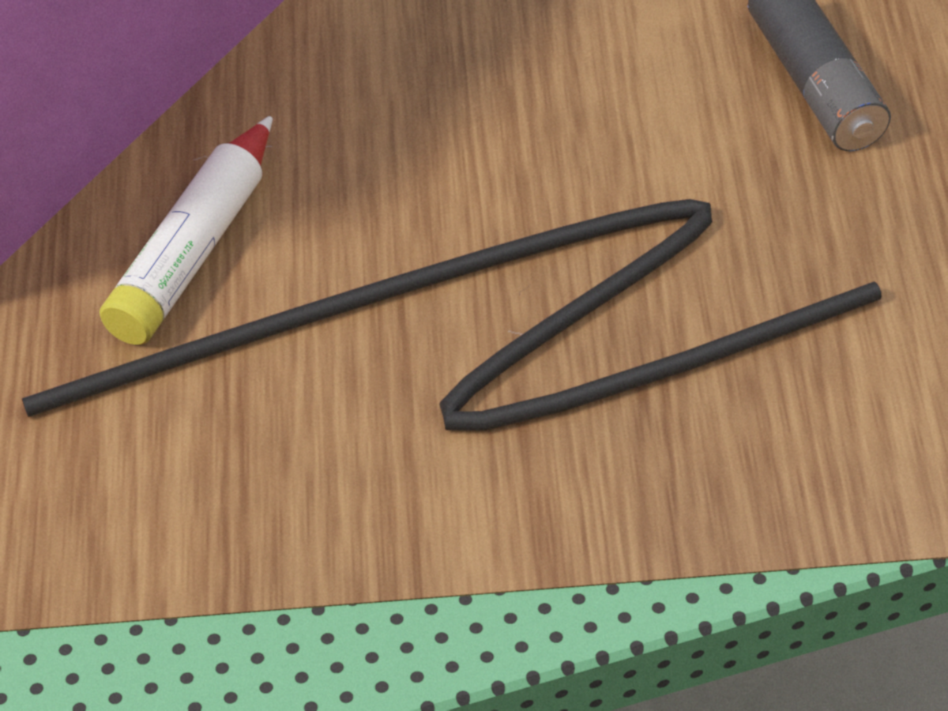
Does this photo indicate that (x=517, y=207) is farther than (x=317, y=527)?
Yes

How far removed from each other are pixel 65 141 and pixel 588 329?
181 mm

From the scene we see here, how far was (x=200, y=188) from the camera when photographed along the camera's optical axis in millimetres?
755

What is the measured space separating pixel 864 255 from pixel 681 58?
0.108m

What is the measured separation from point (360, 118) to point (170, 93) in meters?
0.066

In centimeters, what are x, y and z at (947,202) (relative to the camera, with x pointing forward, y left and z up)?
(76.1, -15.3, 4.9)

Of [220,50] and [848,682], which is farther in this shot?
[848,682]

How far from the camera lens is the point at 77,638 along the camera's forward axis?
0.667 metres

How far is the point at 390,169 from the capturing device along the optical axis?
2.565 ft

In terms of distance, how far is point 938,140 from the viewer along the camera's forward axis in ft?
2.559

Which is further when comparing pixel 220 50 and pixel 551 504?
pixel 220 50

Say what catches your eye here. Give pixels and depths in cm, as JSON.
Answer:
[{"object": "battery", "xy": [823, 71], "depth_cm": 77.5}]

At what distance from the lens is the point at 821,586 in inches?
26.30

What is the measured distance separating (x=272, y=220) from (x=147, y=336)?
6.5 cm

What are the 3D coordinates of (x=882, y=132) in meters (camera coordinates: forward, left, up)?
(0.775, -0.134, 0.073)

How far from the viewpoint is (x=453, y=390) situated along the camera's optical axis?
0.711 meters

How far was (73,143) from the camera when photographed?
76.6 cm

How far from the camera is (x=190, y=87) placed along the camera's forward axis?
0.811 metres
